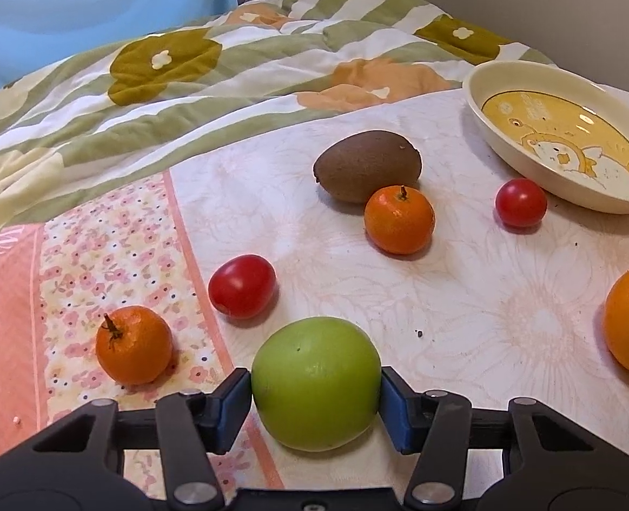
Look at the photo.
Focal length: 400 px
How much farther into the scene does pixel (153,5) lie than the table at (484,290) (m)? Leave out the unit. 0.897
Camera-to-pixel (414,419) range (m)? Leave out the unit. 0.108
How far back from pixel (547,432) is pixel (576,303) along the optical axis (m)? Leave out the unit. 0.113
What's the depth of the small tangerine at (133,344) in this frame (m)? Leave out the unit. 0.169
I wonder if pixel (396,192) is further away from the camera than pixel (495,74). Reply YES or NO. NO.
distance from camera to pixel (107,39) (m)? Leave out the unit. 1.088
